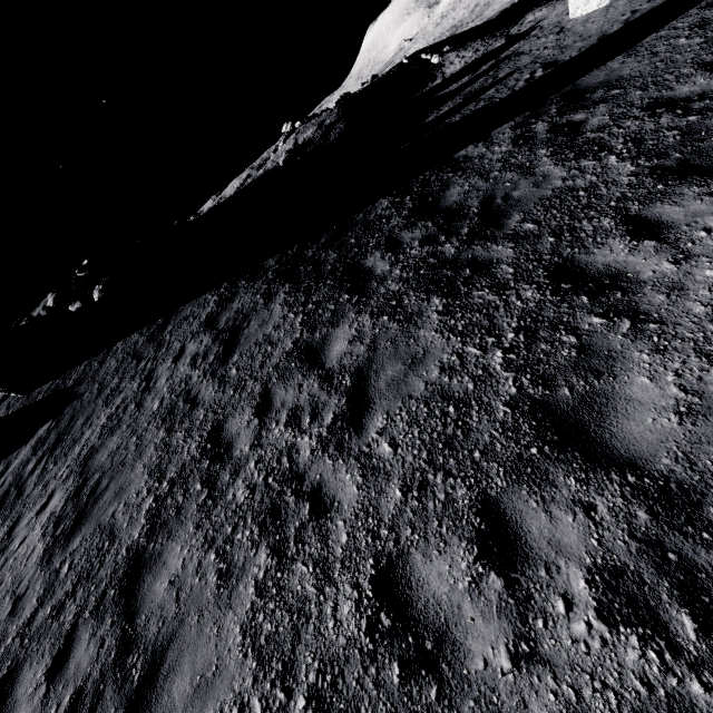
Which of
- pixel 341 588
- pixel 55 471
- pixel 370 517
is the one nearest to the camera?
pixel 341 588

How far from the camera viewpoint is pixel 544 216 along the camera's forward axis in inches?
217

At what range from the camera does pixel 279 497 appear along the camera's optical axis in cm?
455

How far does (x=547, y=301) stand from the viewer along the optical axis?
14.4ft

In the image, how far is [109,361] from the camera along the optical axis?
36.0 ft

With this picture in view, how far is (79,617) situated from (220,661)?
2.96 m

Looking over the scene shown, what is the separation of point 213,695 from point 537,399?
4221 mm

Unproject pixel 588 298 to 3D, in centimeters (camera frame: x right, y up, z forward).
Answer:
(268, 67, 411)

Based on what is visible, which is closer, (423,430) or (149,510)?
(423,430)

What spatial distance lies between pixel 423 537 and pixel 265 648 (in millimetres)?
1859

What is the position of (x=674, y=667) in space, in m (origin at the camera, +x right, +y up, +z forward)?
(1.85, -1.81, 2.08)

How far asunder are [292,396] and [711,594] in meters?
4.90

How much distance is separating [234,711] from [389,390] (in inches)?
136

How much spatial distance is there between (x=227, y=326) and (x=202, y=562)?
5.31 metres

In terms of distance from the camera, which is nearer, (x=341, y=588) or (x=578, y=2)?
(x=341, y=588)

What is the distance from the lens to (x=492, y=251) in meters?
5.57

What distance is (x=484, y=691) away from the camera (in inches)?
95.8

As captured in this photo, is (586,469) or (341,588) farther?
(341,588)

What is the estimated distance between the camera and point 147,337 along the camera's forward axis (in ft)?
35.0

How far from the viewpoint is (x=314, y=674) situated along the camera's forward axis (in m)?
3.03

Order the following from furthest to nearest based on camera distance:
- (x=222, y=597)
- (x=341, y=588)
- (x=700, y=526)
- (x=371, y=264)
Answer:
(x=371, y=264)
(x=222, y=597)
(x=341, y=588)
(x=700, y=526)

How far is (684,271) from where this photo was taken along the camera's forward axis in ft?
12.2

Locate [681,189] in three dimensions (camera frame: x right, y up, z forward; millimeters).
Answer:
(4060, 2082, 4457)
